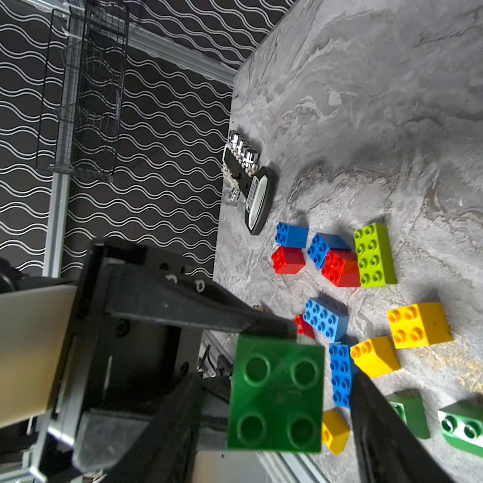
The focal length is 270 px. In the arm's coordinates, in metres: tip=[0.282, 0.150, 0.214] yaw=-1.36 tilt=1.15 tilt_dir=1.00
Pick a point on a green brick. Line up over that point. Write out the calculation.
Green brick: pixel (276, 399)
Spot straight below the gripper: (278, 390)
Gap right in the picture ≈ 0.003 m
Gap up in the picture ≈ -0.002 m
Picture right, in the arm's axes = (cos(yaw), sin(yaw)) = (cos(-1.36), sin(-1.36)) = (0.209, -0.978)
Picture up, in the arm's axes = (-sin(yaw), cos(yaw)) = (0.978, 0.209)
Move = gap right * picture right + gap up * picture up = 0.003 * (0.209, -0.978) + (-0.002) * (0.978, 0.209) = (-0.001, -0.003) m
Goal = tip + move = (0.282, 0.150) + (-0.001, -0.003) = (0.281, 0.147) m
Distance to move = sqrt((-0.001)^2 + (-0.003)^2) = 0.003 m
Lined up before the move (within 0.02 m)? 0.003 < 0.02, so yes
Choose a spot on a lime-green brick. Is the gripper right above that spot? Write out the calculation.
Lime-green brick: pixel (373, 244)
Spot straight below the gripper: (278, 390)
Gap right in the picture ≈ -0.100 m, ignoring height (the point only appears right of the landing spot because of the viewpoint)
Gap up in the picture ≈ 0.089 m
Picture right, in the arm's axes = (cos(yaw), sin(yaw)) = (cos(-1.36), sin(-1.36)) = (0.209, -0.978)
Picture up, in the arm's axes = (-sin(yaw), cos(yaw)) = (0.978, 0.209)
Move = gap right * picture right + gap up * picture up = -0.100 * (0.209, -0.978) + 0.089 * (0.978, 0.209) = (0.066, 0.116) m
Goal = tip + move = (0.282, 0.150) + (0.066, 0.116) = (0.348, 0.266) m
Distance to move = sqrt(0.066^2 + 0.116^2) = 0.133 m
Lined up (within 0.02 m)? 0.133 >= 0.02, so no
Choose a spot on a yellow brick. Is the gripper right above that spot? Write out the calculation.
Yellow brick: pixel (418, 323)
Spot straight below the gripper: (278, 390)
Gap right in the picture ≈ -0.049 m, ignoring height (the point only appears right of the landing spot because of the viewpoint)
Gap up in the picture ≈ 0.016 m
Picture right, in the arm's axes = (cos(yaw), sin(yaw)) = (cos(-1.36), sin(-1.36)) = (0.209, -0.978)
Picture up, in the arm's axes = (-sin(yaw), cos(yaw)) = (0.978, 0.209)
Move = gap right * picture right + gap up * picture up = -0.049 * (0.209, -0.978) + 0.016 * (0.978, 0.209) = (0.005, 0.051) m
Goal = tip + move = (0.282, 0.150) + (0.005, 0.051) = (0.287, 0.201) m
Distance to move = sqrt(0.005^2 + 0.051^2) = 0.051 m
Lined up (within 0.02 m)? 0.051 >= 0.02, so no
